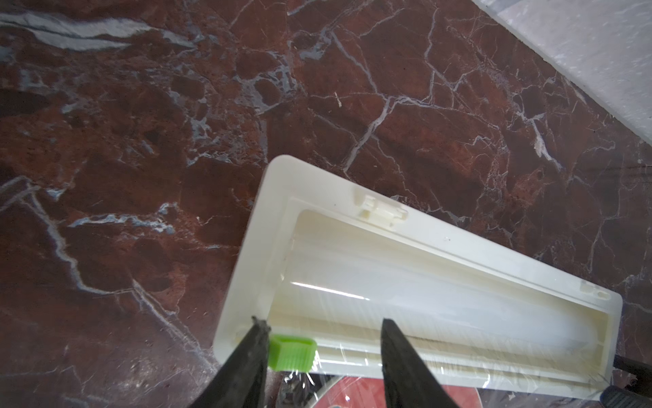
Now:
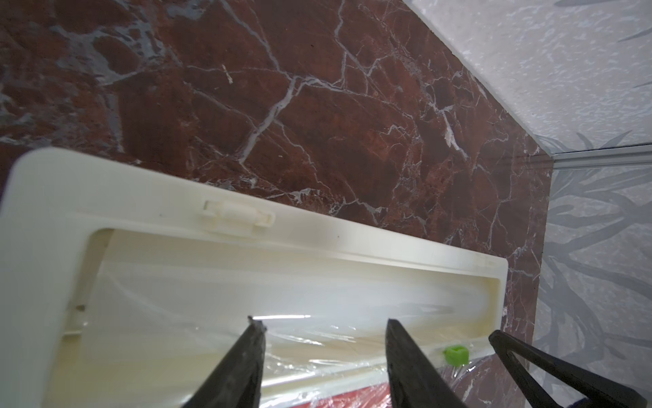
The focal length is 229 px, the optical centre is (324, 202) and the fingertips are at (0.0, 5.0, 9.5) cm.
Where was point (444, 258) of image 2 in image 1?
[545, 277]
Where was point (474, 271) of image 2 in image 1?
[578, 299]
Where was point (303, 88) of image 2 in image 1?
[395, 106]
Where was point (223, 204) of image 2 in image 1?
[376, 201]
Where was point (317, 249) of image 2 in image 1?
[432, 247]
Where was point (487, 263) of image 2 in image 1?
[596, 293]
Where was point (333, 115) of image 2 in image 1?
[421, 129]
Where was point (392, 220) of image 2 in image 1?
[476, 230]
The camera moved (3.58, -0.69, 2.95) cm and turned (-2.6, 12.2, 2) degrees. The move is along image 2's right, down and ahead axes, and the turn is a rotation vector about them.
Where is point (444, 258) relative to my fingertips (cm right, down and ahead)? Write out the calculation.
In image 1: (545, 277)
Lens distortion: small
With the camera's turn undone = (545, 277) rotated by (2.6, -12.2, -2) degrees = (466, 249)
Shift in x = 466 - 444 = 22 px
Pixels from centre = 466 - 324 = 142 px
Depth = (focal length × move right - pixels from centre × move ahead) / shift = (229 × 3.58 - 142 × 2.95) / 22 = (819.82 - 418.9) / 22 = 400.92 / 22 = 18.2 cm
Right of the camera ≈ 9.5 cm
Down from the camera ≈ 4.1 cm
Offset = (right, down, depth) - fingertips = (9.5, 4.1, 18.2) - (0.0, 5.0, 9.5) = (9.5, -0.9, 8.7) cm
Is that point where the fingertips would close? no
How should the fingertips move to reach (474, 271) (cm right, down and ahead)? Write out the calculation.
In image 1: (578, 299)
Lens distortion: small, but non-square pixels can throw off triangulation
Depth ≈ 20.3 cm
Right of the camera ≈ 13.3 cm
Down from the camera ≈ 5.7 cm
Offset = (right, down, depth) - fingertips = (13.3, 5.7, 20.3) - (0.0, 5.0, 9.5) = (13.3, 0.7, 10.8) cm
Is that point where the fingertips would close? no
